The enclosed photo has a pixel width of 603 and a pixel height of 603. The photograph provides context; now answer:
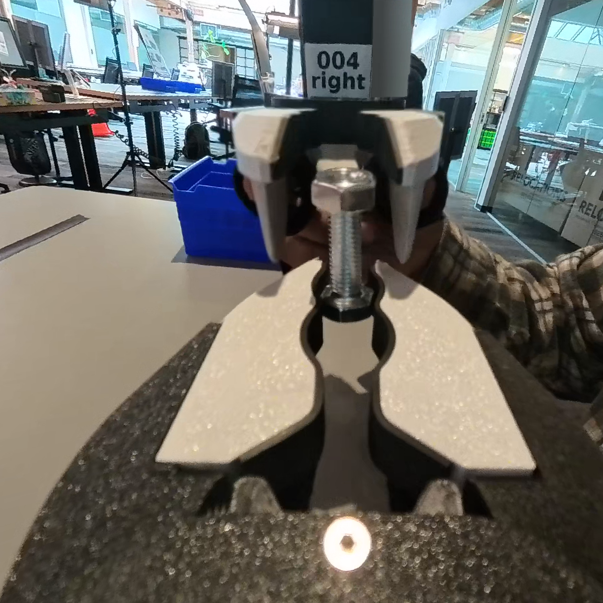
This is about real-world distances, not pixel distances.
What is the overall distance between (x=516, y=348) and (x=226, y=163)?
1.815 feet

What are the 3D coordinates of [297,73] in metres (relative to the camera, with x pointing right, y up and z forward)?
(-0.010, 2.547, 4.076)

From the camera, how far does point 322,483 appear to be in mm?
242

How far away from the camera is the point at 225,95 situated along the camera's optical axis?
12.315 ft

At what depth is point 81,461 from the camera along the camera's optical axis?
0.225ft

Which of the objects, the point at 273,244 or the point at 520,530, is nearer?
the point at 520,530

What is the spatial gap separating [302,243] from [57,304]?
32.2 cm

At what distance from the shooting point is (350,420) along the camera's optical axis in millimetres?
289

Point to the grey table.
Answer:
[57, 329]

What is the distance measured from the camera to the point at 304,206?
173 mm

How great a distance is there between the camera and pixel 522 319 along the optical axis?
316 mm

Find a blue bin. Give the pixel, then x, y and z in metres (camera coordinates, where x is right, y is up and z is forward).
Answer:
[217, 216], at (-0.105, 0.113, 0.499)

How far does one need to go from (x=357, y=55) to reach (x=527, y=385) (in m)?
0.201

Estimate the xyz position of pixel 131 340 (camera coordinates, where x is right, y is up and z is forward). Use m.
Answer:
(-0.152, -0.036, 0.365)

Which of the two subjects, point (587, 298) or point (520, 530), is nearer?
point (520, 530)

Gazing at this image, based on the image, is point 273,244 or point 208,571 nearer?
point 208,571

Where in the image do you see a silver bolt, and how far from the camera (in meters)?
(343,234), 0.101 meters

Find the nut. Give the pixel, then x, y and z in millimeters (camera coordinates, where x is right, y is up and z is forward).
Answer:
(346, 298), at (15, 1, 112)

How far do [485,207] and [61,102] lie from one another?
3828 mm

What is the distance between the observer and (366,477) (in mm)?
246

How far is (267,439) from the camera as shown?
0.069 meters
